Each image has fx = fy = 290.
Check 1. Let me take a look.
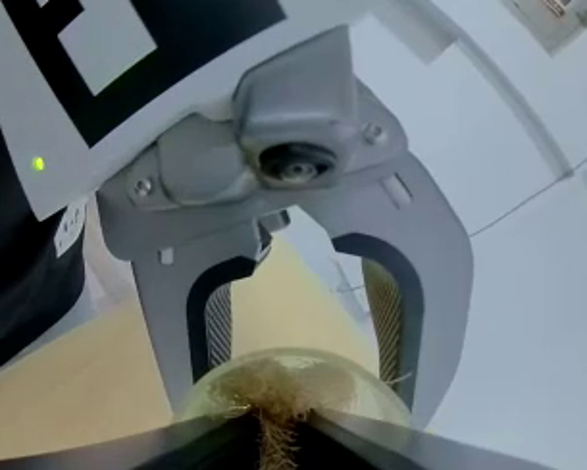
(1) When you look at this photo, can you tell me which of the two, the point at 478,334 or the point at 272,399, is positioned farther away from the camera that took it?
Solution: point at 478,334
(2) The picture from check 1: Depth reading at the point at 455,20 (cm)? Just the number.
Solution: 90.4
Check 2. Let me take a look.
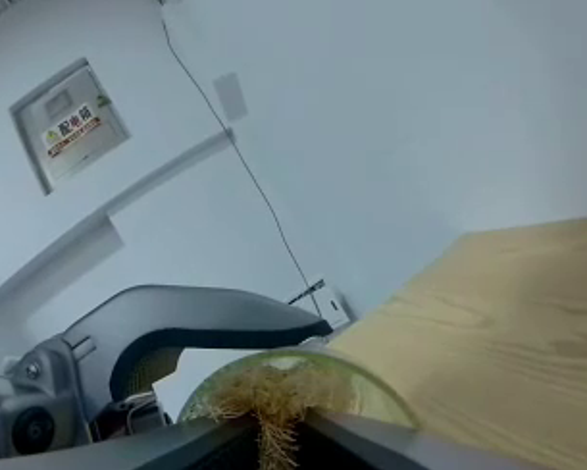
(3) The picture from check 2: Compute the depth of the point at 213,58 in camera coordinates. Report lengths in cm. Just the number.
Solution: 114.3
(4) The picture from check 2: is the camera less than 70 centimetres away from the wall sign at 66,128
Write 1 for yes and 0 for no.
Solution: 0
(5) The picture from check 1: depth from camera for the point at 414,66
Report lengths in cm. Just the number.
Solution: 107.1
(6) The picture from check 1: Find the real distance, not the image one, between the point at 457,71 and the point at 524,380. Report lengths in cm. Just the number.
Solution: 106.4
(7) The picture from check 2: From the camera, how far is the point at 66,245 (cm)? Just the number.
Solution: 112.6
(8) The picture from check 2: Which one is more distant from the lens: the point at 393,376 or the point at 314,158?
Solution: point at 314,158
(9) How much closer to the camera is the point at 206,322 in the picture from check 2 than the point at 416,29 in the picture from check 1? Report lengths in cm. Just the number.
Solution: 93.1
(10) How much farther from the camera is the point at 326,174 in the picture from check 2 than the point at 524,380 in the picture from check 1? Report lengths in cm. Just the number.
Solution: 46.9
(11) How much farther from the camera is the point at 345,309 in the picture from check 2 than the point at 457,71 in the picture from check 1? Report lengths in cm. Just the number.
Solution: 31.4
